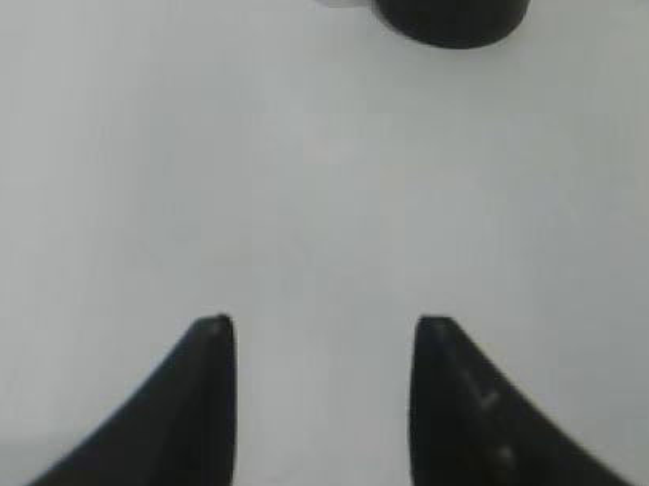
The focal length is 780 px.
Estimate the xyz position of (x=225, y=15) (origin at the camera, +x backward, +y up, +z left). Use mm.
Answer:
(-440, 131, 57)

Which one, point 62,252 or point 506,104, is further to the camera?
point 506,104

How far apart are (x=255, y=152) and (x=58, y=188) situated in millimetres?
93

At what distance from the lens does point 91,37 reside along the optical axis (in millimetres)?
422

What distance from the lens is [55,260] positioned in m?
0.335

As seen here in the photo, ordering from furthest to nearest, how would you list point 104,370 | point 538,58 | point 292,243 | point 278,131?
point 538,58 > point 278,131 > point 292,243 > point 104,370

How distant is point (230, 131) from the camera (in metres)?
0.386

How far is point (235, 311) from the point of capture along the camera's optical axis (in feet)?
1.068

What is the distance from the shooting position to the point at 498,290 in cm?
34.0

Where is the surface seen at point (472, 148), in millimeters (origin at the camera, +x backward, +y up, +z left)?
(-388, 47, -74)

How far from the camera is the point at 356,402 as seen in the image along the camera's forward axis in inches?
12.06

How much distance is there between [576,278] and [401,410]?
0.101m

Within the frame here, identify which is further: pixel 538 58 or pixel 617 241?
pixel 538 58

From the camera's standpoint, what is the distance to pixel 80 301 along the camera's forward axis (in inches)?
12.76

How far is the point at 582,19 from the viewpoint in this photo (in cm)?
45.5

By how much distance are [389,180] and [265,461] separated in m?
0.144

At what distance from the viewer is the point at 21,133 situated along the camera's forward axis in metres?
0.377

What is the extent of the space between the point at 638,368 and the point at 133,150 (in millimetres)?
241

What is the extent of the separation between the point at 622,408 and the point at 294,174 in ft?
0.557

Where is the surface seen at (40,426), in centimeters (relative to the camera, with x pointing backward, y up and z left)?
(-29.4, -6.6, 10.3)

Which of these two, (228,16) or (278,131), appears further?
(228,16)

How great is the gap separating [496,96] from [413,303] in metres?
0.140

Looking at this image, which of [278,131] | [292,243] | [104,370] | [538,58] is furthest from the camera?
[538,58]
